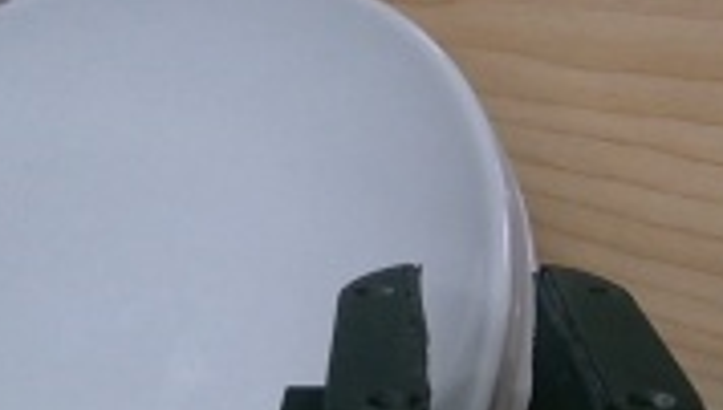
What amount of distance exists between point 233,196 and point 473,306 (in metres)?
0.09

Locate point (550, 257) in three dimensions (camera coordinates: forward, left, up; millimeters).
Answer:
(156, -34, -10)

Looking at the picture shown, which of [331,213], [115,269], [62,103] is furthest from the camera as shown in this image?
[62,103]

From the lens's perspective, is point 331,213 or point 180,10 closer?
point 331,213

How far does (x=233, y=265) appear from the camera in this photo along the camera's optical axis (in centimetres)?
17.4

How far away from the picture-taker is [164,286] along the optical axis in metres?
0.18

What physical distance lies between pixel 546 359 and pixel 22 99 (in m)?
0.16

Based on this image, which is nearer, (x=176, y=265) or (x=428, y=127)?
(x=428, y=127)

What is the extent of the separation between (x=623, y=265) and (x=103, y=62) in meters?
0.12

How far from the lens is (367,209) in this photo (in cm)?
15.4

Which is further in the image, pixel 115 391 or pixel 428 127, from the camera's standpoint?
pixel 115 391

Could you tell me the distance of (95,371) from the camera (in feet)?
0.56

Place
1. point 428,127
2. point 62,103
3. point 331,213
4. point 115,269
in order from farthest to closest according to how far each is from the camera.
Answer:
point 62,103 → point 115,269 → point 331,213 → point 428,127

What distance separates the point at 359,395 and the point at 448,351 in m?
0.03

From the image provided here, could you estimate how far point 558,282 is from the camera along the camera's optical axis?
0.306ft

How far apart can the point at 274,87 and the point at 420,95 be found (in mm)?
45

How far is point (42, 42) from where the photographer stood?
21.2cm

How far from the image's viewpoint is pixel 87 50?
208mm

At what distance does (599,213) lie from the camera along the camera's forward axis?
6.28 inches

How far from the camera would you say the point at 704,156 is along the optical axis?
0.527 feet

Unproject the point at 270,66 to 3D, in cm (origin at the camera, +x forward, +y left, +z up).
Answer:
(18.3, 1.8, 2.7)

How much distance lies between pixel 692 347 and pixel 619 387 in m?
0.07

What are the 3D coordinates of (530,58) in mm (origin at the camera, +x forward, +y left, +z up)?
(195, -37, 32)
